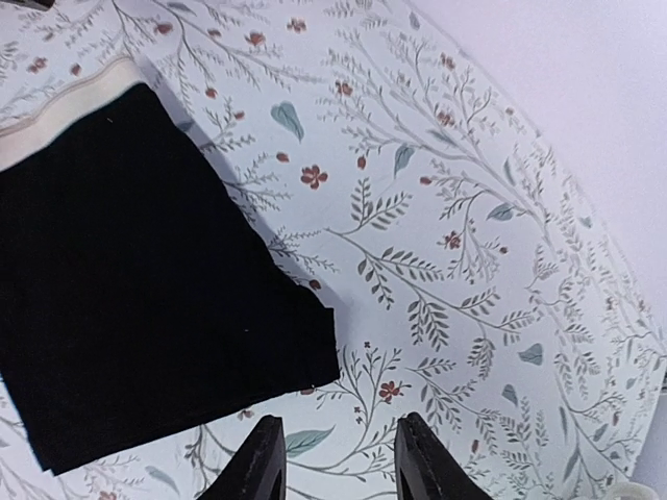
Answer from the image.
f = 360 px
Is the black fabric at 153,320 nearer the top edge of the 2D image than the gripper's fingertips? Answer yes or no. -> Yes.
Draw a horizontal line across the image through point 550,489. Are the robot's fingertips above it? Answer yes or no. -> Yes.
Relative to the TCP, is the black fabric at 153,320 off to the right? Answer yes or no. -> No.
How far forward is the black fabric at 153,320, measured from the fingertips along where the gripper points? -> Roughly 2.9 inches.
